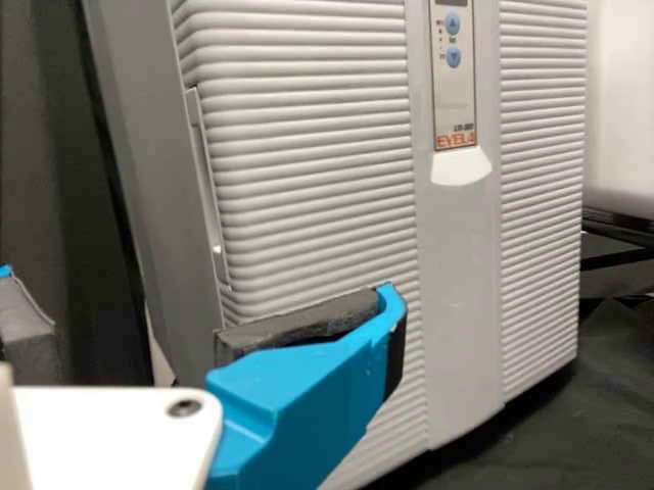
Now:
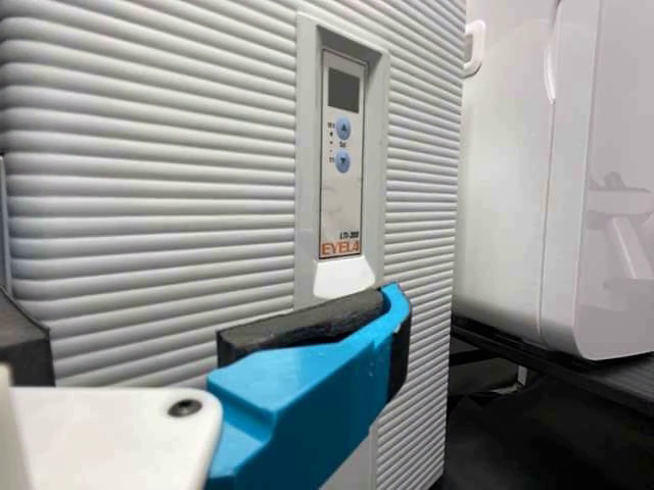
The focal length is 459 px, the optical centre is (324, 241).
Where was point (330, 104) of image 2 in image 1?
[438, 3]
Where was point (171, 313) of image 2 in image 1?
[315, 197]
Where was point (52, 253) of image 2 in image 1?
[232, 153]
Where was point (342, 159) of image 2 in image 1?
[453, 54]
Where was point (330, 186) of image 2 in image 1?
[442, 82]
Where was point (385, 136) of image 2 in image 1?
[497, 23]
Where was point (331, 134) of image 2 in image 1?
[440, 31]
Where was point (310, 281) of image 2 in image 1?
[427, 171]
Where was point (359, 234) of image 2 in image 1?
[473, 125]
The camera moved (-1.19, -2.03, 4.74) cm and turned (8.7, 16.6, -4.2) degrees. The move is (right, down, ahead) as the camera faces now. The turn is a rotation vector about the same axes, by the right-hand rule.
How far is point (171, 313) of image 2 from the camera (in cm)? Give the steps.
In image 1: (315, 197)
Lens distortion: small
With the camera's turn undone = (315, 197) rotated by (-8.7, -16.6, 4.2) degrees = (178, 261)
Parallax in y = 261 − 313 = -52 px
Pixels from centre = 261 − 241 = 20 px
Depth = (focal length × move down − pixels from centre × move ahead) ÷ parallax = (459 × (-2.03) − 20 × 4.74) ÷ (-52) = (-931.77 − 94.8) ÷ (-52) = -1026.57 ÷ (-52) = 19.7 cm
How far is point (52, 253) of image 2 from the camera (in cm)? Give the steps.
In image 1: (232, 153)
Lens distortion: small
With the camera's turn undone = (232, 153) rotated by (-8.7, -16.6, 4.2) degrees = (89, 206)
Parallax in y = 206 − 253 = -47 px
Pixels from centre = 206 − 241 = -35 px
Depth = (focal length × move down − pixels from centre × move ahead) ÷ parallax = (459 × (-2.03) − (-35) × 4.74) ÷ (-47) = (-931.77 − (-165.9)) ÷ (-47) = -765.87 ÷ (-47) = 16.3 cm
